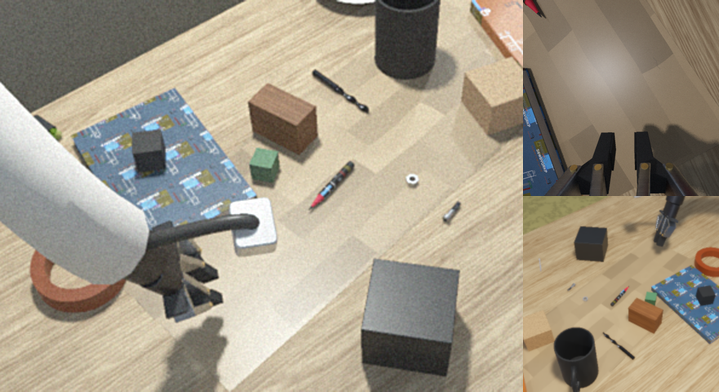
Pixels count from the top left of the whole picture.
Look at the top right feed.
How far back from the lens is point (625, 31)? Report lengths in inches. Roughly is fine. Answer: Around 7 in
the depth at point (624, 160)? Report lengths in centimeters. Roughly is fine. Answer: Around 20 cm
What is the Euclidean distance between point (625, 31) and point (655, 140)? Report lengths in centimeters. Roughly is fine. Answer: Around 12 cm
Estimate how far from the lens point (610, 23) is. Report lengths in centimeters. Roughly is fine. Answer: Around 19 cm
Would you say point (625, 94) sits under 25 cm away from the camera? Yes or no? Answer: Yes
